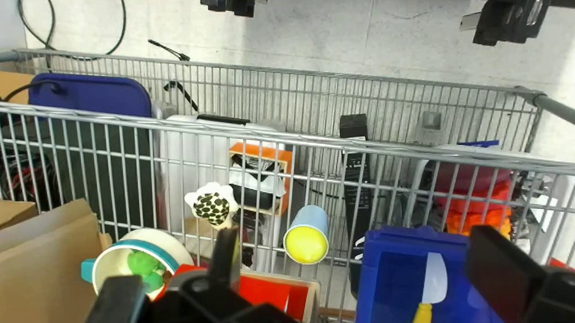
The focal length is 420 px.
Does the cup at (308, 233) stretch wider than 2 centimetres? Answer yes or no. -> Yes
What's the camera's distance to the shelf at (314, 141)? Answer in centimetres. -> The shelf at (314, 141) sits about 48.4 centimetres away.
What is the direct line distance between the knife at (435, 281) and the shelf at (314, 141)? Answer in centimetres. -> About 21.7 centimetres apart.
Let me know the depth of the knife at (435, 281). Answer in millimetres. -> Roughly 491 millimetres from the viewpoint.
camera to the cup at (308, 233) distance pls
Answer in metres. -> 0.439 metres from the camera.
